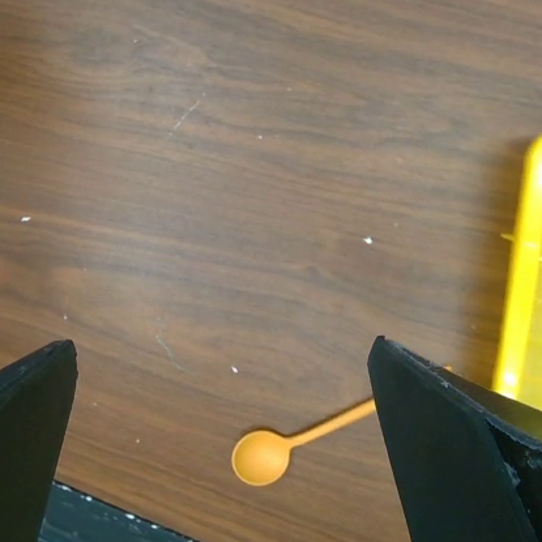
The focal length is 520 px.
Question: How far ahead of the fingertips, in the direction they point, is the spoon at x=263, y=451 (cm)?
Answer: 7.5 cm from the fingertips.

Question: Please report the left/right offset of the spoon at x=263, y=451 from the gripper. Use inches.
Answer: Best guess: 1.2 in to the right.

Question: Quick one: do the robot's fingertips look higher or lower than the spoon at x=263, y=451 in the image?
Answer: In the image, the robot's fingertips appear higher than the spoon at x=263, y=451.

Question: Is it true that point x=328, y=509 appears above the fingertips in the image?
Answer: No.

